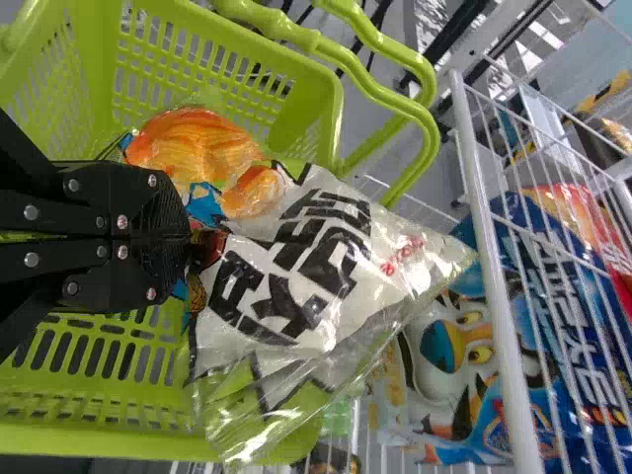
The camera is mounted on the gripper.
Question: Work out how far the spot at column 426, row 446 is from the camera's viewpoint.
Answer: The distance between the lens and the spot at column 426, row 446 is 41.6 centimeters.

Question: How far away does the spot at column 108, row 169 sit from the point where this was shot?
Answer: The camera is separated from the spot at column 108, row 169 by 12.1 centimeters.

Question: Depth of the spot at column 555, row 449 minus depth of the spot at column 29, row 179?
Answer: The difference in camera distance, the spot at column 555, row 449 minus the spot at column 29, row 179, is 21.4 centimeters.

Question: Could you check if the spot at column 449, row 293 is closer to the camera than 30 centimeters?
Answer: No.

